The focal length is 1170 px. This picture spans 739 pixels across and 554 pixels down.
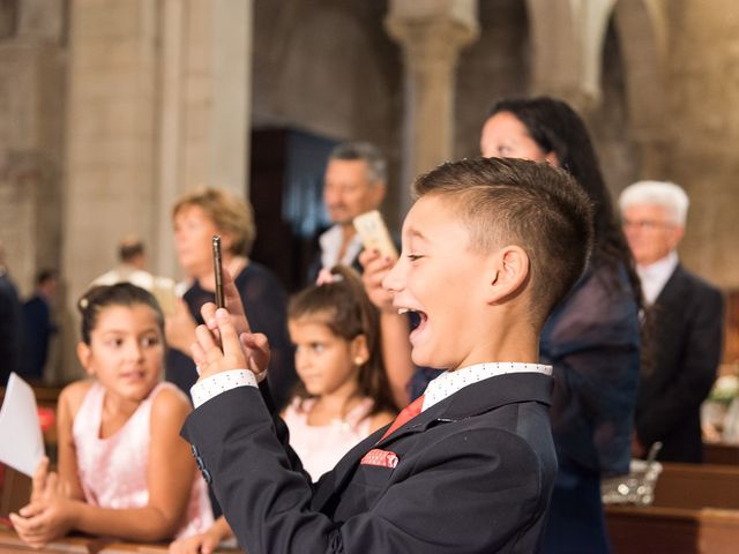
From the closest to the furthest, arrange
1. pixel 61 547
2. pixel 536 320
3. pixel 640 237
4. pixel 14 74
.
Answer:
pixel 536 320
pixel 61 547
pixel 640 237
pixel 14 74

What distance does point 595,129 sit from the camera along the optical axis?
62.4 ft

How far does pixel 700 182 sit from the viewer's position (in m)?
16.9

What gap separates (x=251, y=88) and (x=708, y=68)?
6.68m

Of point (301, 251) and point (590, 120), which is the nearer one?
point (301, 251)

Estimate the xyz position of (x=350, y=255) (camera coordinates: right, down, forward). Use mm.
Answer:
(-70, -78, 4273)

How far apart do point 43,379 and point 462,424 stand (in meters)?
9.79

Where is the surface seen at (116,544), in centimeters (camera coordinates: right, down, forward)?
(-56, 59, 260)

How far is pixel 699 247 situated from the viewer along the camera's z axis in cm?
1670

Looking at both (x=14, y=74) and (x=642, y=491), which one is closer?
(x=642, y=491)

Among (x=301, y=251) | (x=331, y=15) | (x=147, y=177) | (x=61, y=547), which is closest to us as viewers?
(x=61, y=547)

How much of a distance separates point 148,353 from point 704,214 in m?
14.7

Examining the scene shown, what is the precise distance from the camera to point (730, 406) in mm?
7570

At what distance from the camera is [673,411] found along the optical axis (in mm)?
4410

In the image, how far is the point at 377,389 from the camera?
3.36 m

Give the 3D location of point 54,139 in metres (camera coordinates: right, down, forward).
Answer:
(-2.94, -1.29, 10.91)

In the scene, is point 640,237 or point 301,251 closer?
point 640,237

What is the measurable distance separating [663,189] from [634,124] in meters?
13.2

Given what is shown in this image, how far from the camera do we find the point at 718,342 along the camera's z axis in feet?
14.7

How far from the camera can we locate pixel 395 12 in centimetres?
1241

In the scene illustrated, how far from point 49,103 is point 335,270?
7.98 meters

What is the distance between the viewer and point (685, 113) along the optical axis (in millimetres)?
17172

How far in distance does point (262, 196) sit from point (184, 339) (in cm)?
1053
